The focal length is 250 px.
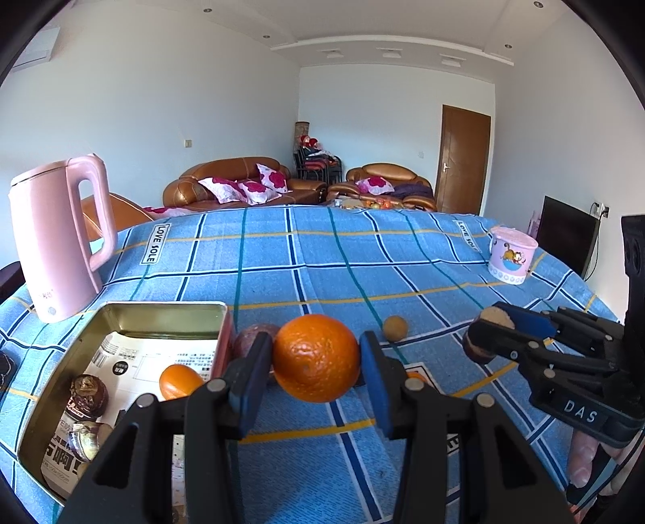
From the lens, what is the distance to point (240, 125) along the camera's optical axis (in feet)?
9.147

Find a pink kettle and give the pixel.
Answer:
[61, 242]

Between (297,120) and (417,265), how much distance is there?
4654 mm

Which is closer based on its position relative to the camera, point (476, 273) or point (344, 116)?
point (476, 273)

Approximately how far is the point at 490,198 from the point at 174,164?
462.3 centimetres

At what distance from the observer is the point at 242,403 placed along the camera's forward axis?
70 mm

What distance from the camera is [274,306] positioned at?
0.274 metres

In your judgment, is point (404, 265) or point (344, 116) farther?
point (344, 116)

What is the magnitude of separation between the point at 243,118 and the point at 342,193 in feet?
5.834

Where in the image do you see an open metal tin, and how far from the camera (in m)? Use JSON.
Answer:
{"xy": [161, 319], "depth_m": 0.204}

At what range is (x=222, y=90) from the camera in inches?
89.14

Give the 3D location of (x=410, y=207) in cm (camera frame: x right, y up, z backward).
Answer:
(123.3, 88.8, -295.0)

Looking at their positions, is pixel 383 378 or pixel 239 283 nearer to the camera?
pixel 383 378

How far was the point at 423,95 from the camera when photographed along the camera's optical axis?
3.033 metres

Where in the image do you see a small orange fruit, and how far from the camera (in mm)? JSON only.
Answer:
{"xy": [179, 381], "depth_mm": 142}

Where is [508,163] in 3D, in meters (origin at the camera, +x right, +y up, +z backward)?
(2.947, 1.722, -2.601)

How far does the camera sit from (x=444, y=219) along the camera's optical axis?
1.592ft

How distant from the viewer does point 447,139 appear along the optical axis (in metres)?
3.241

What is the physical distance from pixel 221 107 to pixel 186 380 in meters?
3.283

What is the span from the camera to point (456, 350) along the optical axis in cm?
21.8
